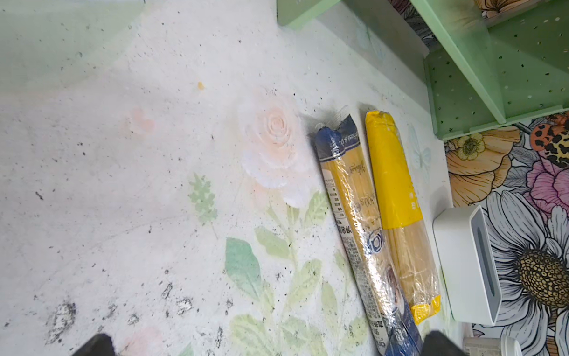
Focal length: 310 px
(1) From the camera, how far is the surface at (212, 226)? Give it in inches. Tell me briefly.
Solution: The surface at (212, 226) sits about 9 inches away.
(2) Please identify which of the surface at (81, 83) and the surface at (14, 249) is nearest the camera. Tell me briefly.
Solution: The surface at (14, 249), it seems.
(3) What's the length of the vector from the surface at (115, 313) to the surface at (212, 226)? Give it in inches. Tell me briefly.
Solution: roughly 3 inches
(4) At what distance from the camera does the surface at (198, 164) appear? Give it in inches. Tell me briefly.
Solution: 9 inches, roughly.
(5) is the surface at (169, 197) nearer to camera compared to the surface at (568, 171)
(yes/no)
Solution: yes
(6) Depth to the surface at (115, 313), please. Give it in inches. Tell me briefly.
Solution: Roughly 7 inches from the viewpoint.
